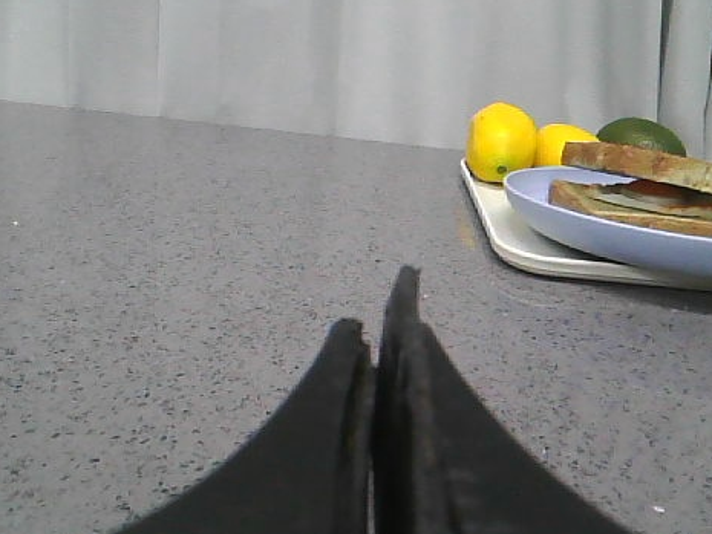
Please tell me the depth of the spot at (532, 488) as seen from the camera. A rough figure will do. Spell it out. seven centimetres
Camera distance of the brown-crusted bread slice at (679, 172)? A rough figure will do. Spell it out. forty-seven centimetres
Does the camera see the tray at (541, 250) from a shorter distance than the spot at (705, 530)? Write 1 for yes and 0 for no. 0
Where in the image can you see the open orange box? can't see any open orange box
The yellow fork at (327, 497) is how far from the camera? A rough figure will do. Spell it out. not in this picture
